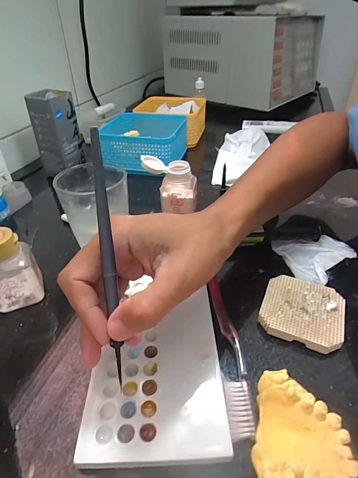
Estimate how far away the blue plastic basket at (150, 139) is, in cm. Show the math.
Edge pixels: (100, 141), (186, 141)
Actual span ≈ 15.6 cm
Span in pixels = 186 - 100 = 86 px
Focal length ≈ 300 px
Depth = focal length × actual span / span in pixels = 300 × 15.6 / 86 = 54.4 cm
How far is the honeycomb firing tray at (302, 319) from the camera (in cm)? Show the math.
Edge pixels: (260, 305), (344, 333)
Actual span ≈ 7.8 cm
Span in pixels = √((344 - 260)² + (333 - 305)²) = 89 px
Depth = focal length × actual span / span in pixels = 300 × 7.8 / 89 = 26.3 cm
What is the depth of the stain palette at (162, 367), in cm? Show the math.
Edge pixels: (204, 286), (203, 463)
Actual span ≈ 13.3 cm
Span in pixels = √((204 - 203)² + (463 - 286)²) = 177 px
Depth = focal length × actual span / span in pixels = 300 × 13.3 / 177 = 22.5 cm
